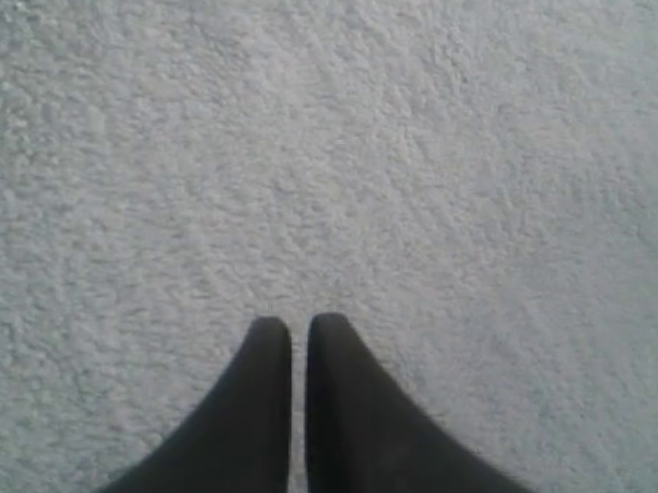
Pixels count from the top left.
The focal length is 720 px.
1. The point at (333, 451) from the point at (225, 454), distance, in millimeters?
14 mm
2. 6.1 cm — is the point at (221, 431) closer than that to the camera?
No
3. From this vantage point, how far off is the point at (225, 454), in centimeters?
7.5 cm
